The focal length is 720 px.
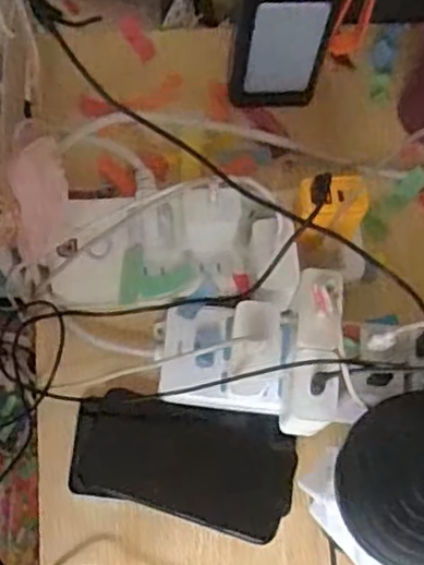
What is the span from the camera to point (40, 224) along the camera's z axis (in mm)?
527

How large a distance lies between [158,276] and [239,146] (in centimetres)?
13.4

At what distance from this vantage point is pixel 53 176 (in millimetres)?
513

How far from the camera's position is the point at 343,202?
511mm

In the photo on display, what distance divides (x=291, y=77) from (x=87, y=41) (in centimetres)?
19.1

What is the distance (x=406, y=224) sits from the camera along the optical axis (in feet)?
1.930

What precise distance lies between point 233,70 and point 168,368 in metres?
0.250

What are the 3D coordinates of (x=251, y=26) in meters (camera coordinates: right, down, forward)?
(0.027, -0.174, 0.541)

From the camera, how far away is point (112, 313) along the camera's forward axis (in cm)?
54.1

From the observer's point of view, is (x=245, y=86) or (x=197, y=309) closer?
(x=197, y=309)

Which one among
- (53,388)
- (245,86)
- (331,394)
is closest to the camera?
(331,394)

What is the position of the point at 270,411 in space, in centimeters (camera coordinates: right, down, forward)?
(4.3, 9.5, 52.4)

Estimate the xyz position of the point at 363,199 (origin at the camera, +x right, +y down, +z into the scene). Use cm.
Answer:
(10.3, -5.5, 51.2)

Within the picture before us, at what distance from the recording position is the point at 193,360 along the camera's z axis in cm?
52.5

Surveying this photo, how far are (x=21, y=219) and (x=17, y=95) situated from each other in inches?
5.66

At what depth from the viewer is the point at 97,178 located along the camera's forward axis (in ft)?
1.966

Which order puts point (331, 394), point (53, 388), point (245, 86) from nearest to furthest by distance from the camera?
1. point (331, 394)
2. point (53, 388)
3. point (245, 86)

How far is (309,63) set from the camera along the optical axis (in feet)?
1.864

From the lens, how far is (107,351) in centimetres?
54.8

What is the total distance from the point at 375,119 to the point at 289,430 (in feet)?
1.136

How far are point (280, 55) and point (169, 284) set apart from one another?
0.606 feet

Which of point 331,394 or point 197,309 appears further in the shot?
point 197,309
